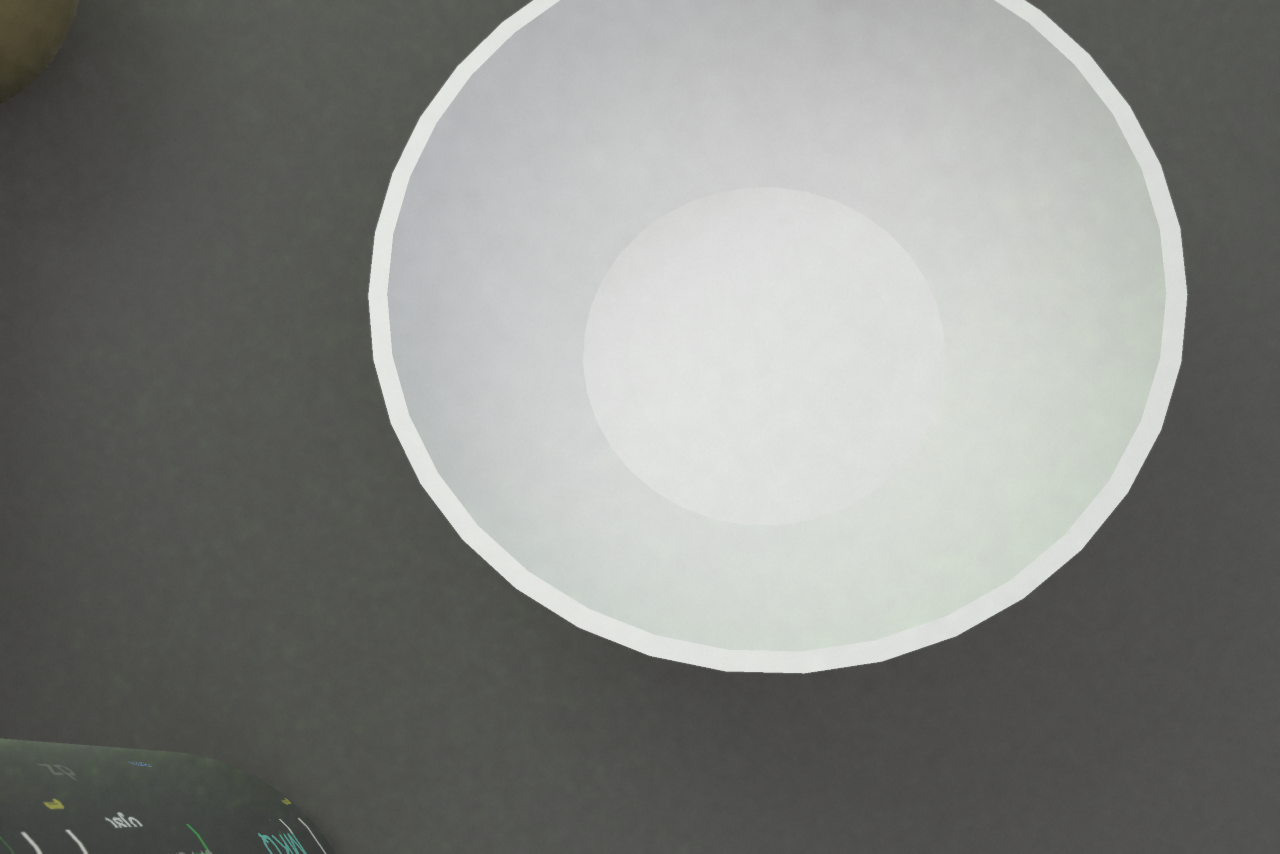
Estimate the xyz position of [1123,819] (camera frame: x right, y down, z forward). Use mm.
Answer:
(80, 65, 198)

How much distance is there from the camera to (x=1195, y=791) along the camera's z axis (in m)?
0.20

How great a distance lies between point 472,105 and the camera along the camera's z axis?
0.20m

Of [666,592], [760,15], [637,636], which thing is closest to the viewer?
[637,636]

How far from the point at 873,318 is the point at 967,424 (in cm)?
2.7

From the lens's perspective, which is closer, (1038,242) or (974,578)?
(974,578)

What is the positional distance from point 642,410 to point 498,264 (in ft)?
0.12

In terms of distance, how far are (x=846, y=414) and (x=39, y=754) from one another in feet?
0.45

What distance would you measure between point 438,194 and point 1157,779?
0.507 ft

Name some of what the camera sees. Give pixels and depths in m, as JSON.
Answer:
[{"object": "bowl", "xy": [777, 317], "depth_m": 0.224}]

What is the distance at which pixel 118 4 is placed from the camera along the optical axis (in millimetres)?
262

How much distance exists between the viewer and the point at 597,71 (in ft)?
0.71

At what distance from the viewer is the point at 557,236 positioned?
22.4cm

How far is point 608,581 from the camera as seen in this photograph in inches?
7.50

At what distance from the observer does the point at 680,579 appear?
0.651ft

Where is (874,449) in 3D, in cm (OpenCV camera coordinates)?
(4.2, 0.4, 21.5)

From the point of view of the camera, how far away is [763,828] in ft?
0.66

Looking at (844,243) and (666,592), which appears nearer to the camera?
(666,592)
